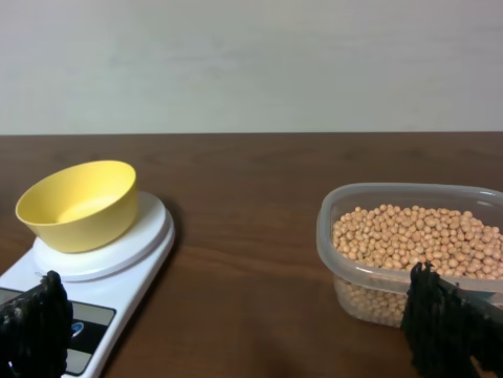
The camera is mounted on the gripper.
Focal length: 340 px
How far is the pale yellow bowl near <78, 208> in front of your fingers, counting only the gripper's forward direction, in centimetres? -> 26.4 cm forward.
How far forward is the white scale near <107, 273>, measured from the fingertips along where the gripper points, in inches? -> 6.8 in more.
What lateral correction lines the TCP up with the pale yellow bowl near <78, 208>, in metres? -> For the pale yellow bowl near <78, 208>: 0.174 m to the left.
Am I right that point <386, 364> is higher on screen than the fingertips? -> No.
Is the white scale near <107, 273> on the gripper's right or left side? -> Left, I think.
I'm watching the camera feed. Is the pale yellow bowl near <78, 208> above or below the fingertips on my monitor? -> The pale yellow bowl near <78, 208> appears above the fingertips in the shot.
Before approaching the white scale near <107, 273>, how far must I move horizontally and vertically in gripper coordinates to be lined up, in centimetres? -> The sideways and vertical offset from the gripper's axis to the white scale near <107, 273> is 11.3 cm to the left and 12.7 cm down.
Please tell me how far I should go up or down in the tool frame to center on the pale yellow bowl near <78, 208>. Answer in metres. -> The up/down offset of the pale yellow bowl near <78, 208> from the tool axis, in gripper coordinates, is 0.109 m down.
